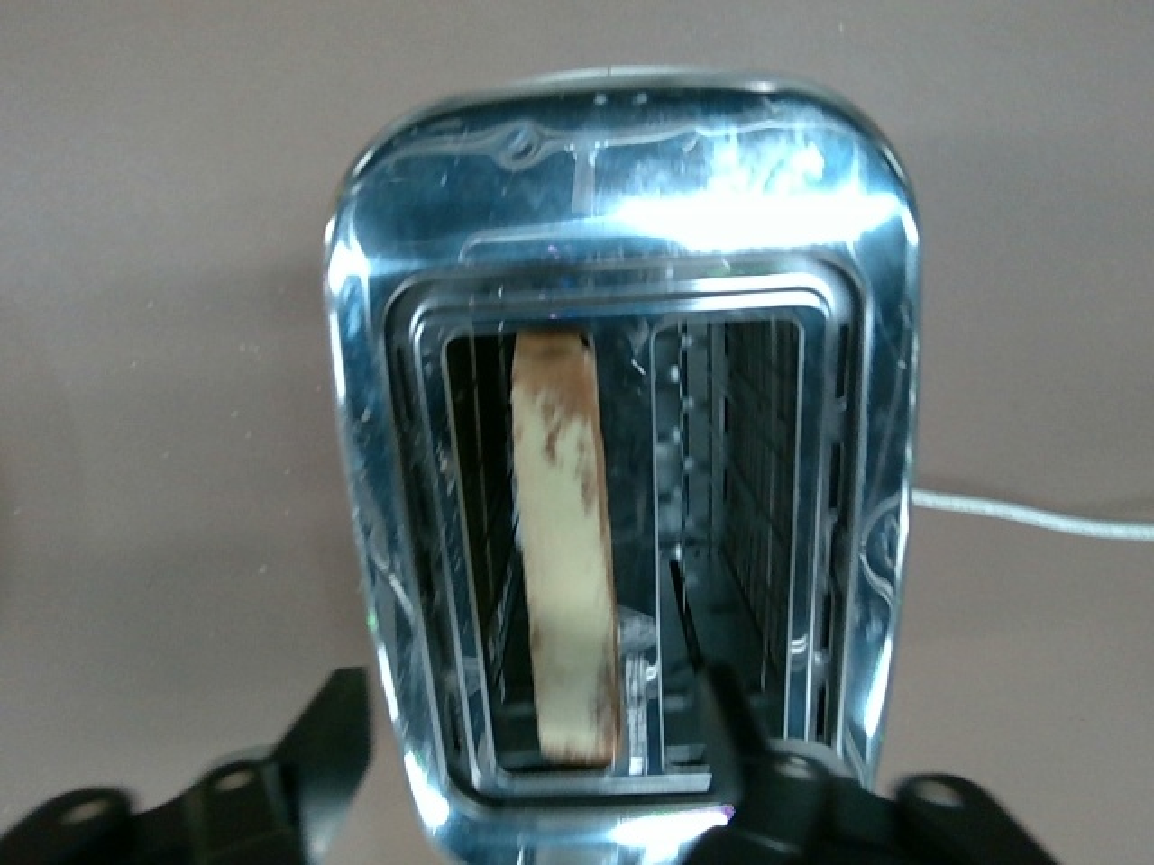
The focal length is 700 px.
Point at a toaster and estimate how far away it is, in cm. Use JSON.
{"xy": [698, 233], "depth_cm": 16.1}
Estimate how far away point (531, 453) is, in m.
0.159
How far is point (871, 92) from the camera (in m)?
0.317
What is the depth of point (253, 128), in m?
0.327
